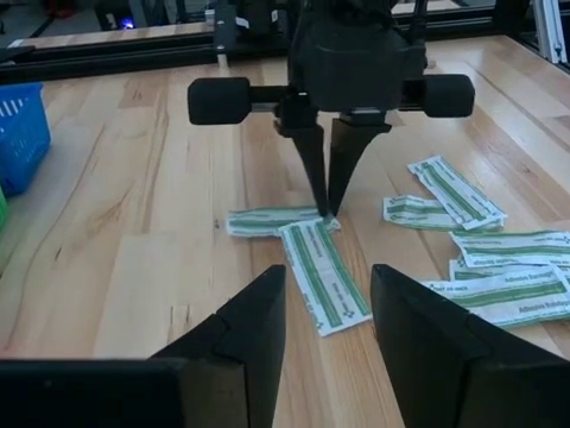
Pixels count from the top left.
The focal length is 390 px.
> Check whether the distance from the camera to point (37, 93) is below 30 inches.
Yes
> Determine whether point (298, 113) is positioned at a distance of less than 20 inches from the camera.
Yes
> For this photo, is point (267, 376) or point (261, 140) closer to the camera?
point (267, 376)
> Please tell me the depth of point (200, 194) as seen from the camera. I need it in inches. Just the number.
12.8
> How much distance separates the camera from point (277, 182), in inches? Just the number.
13.0
